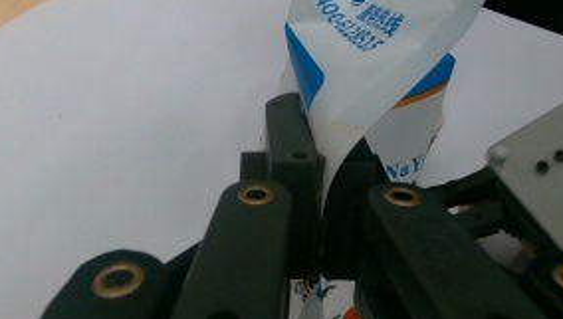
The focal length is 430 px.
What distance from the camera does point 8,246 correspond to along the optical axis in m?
0.271

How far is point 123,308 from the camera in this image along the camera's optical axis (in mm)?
57

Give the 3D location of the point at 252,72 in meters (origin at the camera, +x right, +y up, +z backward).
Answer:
(-0.026, 0.078, -0.379)

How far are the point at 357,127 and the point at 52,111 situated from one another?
0.313m

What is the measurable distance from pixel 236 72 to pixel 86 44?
143 millimetres

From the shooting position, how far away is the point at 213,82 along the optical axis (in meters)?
0.369

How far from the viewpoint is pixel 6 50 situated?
1.231ft

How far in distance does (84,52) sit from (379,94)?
355 millimetres

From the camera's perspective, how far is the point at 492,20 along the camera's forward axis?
452 mm

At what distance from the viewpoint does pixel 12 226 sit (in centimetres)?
27.9

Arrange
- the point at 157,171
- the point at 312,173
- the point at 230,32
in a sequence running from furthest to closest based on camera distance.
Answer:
the point at 230,32, the point at 157,171, the point at 312,173

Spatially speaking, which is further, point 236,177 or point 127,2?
point 127,2

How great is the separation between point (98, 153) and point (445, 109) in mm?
289

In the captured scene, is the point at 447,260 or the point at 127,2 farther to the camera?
the point at 127,2

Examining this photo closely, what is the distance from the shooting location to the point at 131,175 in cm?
30.9

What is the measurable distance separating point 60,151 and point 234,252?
29.8cm

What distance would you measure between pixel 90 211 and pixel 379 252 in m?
0.261

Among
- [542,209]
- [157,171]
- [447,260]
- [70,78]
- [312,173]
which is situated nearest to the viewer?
[447,260]

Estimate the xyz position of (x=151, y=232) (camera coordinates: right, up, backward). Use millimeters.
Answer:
(-86, -48, -284)

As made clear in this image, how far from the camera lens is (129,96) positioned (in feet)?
1.157

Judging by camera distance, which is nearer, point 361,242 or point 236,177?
point 361,242

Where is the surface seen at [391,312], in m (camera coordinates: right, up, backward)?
(0.019, -0.027, -0.078)

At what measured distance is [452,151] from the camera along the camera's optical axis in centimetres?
34.5
